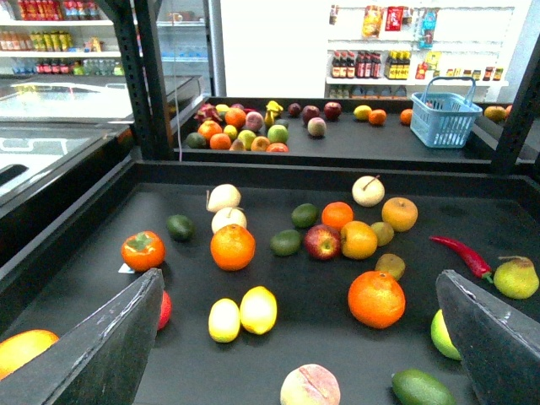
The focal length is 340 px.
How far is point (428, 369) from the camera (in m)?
0.548
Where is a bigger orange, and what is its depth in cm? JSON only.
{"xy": [377, 299], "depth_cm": 59.2}
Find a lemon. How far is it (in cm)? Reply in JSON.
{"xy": [259, 310], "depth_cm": 59.2}
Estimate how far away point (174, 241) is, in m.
0.850
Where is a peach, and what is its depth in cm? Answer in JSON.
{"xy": [310, 387], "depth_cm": 46.1}
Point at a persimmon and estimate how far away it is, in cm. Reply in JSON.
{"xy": [142, 250], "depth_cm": 71.8}
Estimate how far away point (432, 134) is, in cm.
157.2
